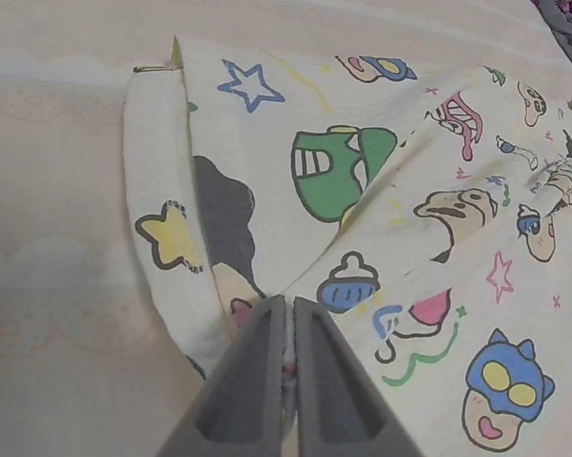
Not the pixel distance, the real one: how far is the spot at pixel (10, 42) from the spot at pixel (483, 179)?
Answer:
About 21.9 cm
Quick one: depth of the spot at pixel (233, 80)?
Answer:
About 12.3 cm
Distance between the spot at pixel (256, 73) and the spot at pixel (550, 15) please
Answer:
About 63.2 cm
How far is the spot at pixel (159, 147) from me, looking through this camera?
Answer:
About 11.0 cm
Quick one: the spot at pixel (256, 73) nearer the lens than the spot at pixel (550, 15)? Reply YES or NO.
Answer:
YES
Distance from the spot at pixel (159, 147) to the spot at pixel (233, 80)?
Answer:
About 3.9 cm
Estimate the distance between the camera and the spot at pixel (302, 215).
Answer:
About 11.5 cm
I'm trying to figure out how much farther back the spot at pixel (483, 179) is than the spot at pixel (10, 42). Any idea?
Answer:
About 4.6 cm
